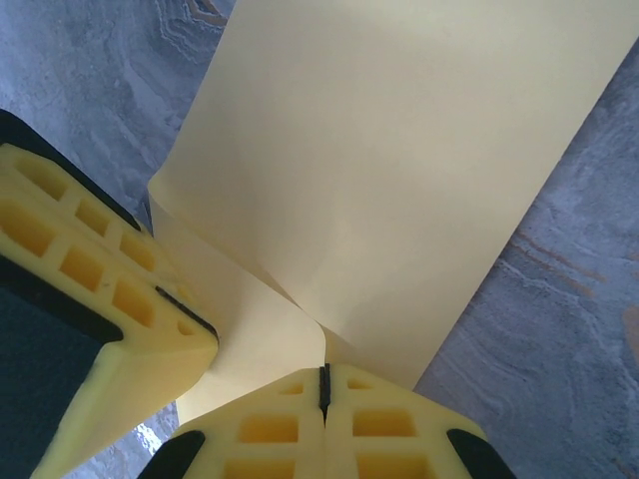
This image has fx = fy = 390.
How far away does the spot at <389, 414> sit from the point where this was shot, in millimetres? 71 mm.
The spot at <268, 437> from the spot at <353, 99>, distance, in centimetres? 7.8 cm.
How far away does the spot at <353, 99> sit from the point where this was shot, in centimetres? 9.7 cm.
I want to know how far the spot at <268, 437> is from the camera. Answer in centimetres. 7.2 cm.
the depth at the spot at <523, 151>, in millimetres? 82 mm.
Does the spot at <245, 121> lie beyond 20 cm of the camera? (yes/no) No.
